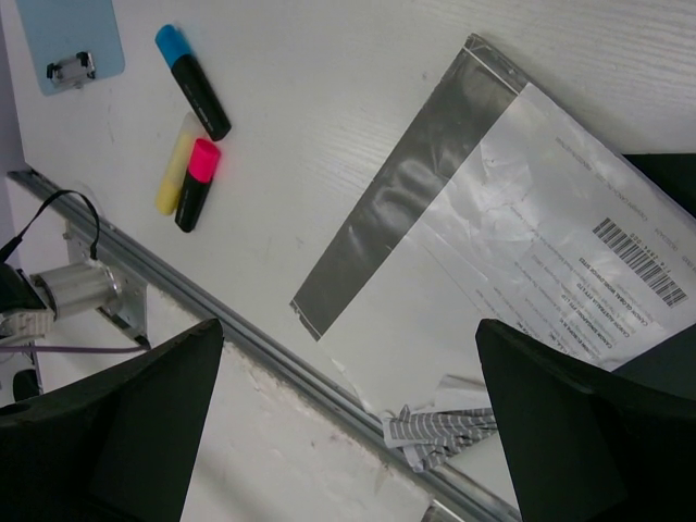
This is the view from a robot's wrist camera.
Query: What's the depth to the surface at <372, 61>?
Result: 280 mm
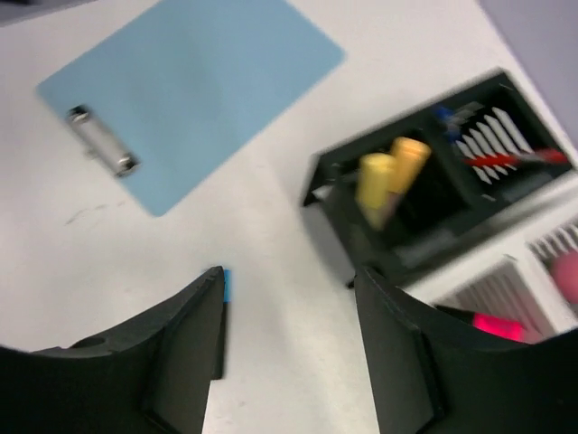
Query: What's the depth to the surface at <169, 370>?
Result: 81 mm
